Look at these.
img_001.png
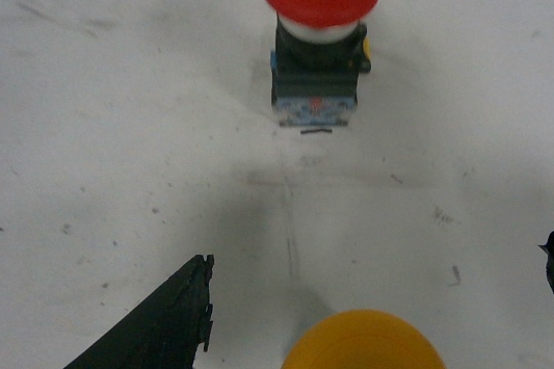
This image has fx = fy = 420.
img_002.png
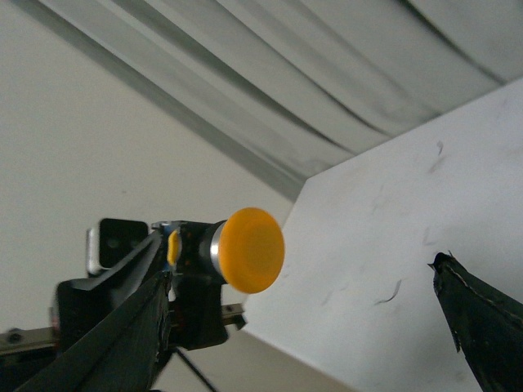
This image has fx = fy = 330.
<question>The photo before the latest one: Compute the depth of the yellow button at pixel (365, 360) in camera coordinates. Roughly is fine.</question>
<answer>0.09m</answer>
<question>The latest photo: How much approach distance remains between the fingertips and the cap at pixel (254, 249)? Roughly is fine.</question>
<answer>0.04m</answer>
